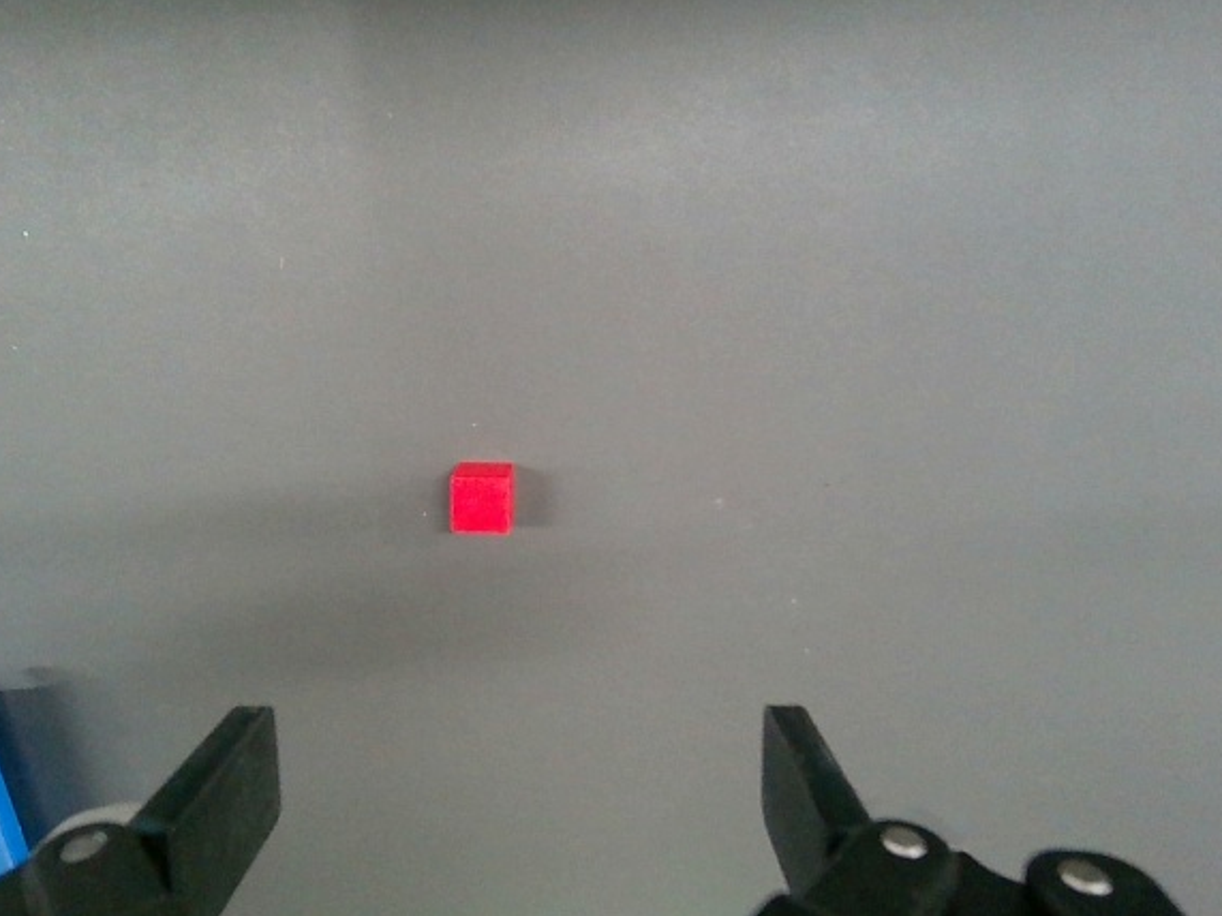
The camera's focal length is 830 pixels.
Q1. Confirm or deny: the red cube seen at (482, 484) is wider than 0.02 m. True or false?
A1. true

Q2. Tell me how far into the scene the red cube seen at (482, 484) sits, measured from the camera.
A2. 0.498 m

